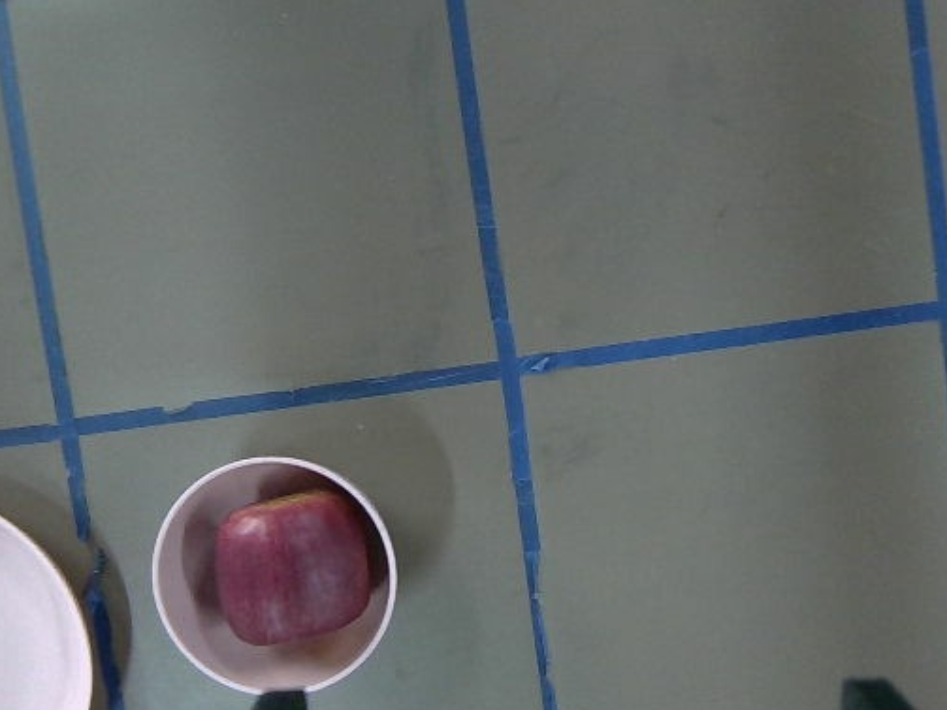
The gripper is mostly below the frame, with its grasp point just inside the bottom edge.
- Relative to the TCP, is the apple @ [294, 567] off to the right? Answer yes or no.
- no
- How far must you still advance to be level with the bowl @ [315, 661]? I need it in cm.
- Looks like 27.1 centimeters.
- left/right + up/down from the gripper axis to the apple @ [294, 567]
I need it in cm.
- It's 11.4 centimeters left and 5.2 centimeters down.
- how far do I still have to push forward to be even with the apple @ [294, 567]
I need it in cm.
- It's 24.8 centimeters.
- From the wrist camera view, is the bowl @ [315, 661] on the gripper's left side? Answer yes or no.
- yes
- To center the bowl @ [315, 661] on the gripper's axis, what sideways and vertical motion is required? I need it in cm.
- It's 11.0 centimeters left and 10.8 centimeters down in the gripper's frame.
